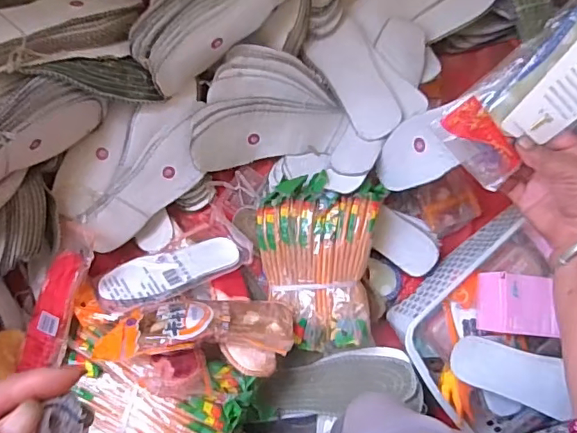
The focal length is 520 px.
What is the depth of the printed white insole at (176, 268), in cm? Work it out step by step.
Endpoints: (97, 292), (240, 253)
True size ~ 18.6 cm
Size in the image = sqrt((240 - 97)**2 + (292 - 253)**2) = 148 px
Distance from the camera = focal length * true size / size in the image = 520 * 18.6 / 148 = 65.4 cm
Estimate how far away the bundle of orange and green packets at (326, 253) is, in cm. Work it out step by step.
Endpoints: (318, 174), (318, 353)
True size ~ 21.2 cm
Size in the image = 353 - 174 = 179 px
Distance from the camera = focal length * true size / size in the image = 520 * 21.2 / 179 = 61.6 cm
